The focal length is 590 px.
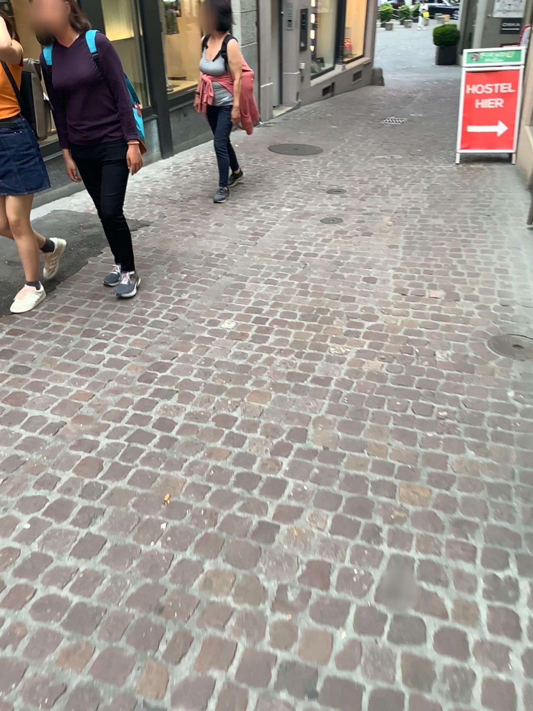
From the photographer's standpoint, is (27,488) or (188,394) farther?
(188,394)

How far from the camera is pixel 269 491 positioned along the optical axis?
211 cm

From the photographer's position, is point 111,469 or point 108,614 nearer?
point 108,614

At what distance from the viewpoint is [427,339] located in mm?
3111

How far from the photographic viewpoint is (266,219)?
4.95 meters

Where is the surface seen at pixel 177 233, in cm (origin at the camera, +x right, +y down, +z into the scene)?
(-69, -89, 461)

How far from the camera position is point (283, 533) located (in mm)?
1927

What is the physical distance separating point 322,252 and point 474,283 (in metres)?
1.10

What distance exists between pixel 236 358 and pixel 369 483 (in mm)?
1072

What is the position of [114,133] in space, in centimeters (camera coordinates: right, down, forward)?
(-83, -118, 325)

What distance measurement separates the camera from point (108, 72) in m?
3.15

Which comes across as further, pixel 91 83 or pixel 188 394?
pixel 91 83

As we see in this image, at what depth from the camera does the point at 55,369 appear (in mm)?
2873

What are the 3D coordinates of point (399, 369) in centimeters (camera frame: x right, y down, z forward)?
(65, 10, 283)

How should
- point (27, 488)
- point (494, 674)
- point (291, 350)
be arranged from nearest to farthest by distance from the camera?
1. point (494, 674)
2. point (27, 488)
3. point (291, 350)

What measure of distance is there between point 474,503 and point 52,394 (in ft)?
6.02

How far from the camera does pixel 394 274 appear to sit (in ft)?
12.8

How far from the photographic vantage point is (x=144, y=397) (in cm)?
266

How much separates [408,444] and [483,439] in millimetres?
302

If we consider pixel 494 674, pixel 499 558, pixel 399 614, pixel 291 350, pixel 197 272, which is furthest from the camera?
pixel 197 272

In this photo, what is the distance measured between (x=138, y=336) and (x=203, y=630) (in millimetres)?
1849

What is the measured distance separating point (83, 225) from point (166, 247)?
826mm

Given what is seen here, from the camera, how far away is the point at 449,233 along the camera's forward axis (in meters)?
4.58
